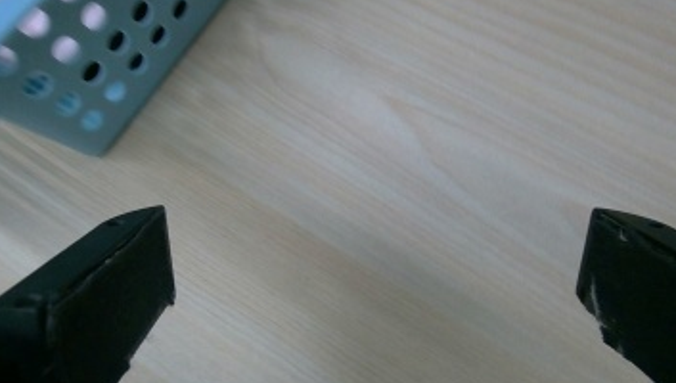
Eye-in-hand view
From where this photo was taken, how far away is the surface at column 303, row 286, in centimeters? Maybe 16.9 centimeters.
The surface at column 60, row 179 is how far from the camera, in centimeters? The surface at column 60, row 179 sits about 18.5 centimeters away.
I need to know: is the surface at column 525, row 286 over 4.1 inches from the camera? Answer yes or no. yes
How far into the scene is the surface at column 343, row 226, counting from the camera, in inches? The surface at column 343, row 226 sits about 6.9 inches away.
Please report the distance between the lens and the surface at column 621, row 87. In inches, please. 7.2 inches from the camera.
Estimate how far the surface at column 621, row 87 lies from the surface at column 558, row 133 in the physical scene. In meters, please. Roughly 0.037 meters.
